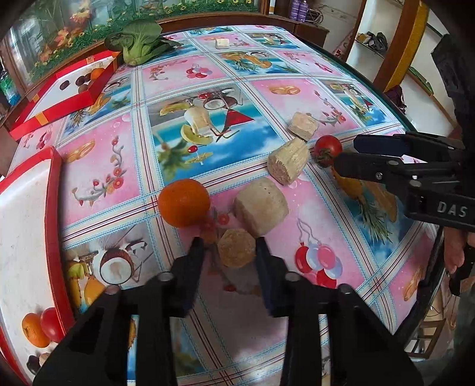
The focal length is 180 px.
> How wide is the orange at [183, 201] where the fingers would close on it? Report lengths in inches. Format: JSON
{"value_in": 1.4}
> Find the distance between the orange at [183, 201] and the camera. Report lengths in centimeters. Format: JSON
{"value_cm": 11.1}
